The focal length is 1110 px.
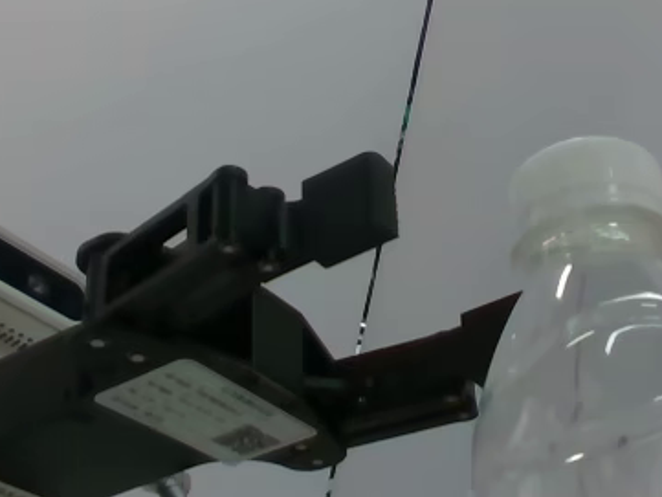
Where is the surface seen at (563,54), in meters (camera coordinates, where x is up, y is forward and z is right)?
(0.141, 0.802, 0.169)

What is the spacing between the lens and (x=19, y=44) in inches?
32.37

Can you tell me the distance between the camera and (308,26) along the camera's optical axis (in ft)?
3.060

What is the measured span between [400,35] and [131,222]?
297mm

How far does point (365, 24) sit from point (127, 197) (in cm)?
26.3

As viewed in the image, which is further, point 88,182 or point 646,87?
point 88,182

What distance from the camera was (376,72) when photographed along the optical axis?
0.959 metres

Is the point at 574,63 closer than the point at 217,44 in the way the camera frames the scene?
Yes

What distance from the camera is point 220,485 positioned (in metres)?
0.861

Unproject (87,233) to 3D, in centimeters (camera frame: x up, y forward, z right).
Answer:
(1.0, 82.9, -17.8)

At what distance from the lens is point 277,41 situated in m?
0.918

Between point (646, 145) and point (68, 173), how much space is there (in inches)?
16.20

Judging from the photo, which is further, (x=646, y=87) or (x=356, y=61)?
(x=356, y=61)

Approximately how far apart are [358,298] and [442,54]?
0.220m

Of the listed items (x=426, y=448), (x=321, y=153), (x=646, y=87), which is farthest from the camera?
(x=321, y=153)

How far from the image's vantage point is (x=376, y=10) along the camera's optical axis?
3.164ft

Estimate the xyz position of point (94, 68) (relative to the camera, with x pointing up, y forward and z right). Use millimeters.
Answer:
(133, 845, -175)

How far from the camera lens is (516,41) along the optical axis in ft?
2.816

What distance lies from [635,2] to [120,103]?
1.253ft

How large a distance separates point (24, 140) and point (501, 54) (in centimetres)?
36.4

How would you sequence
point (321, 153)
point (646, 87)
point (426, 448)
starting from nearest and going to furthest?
point (646, 87) < point (426, 448) < point (321, 153)

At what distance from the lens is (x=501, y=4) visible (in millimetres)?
890

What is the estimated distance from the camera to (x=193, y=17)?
88.6 cm
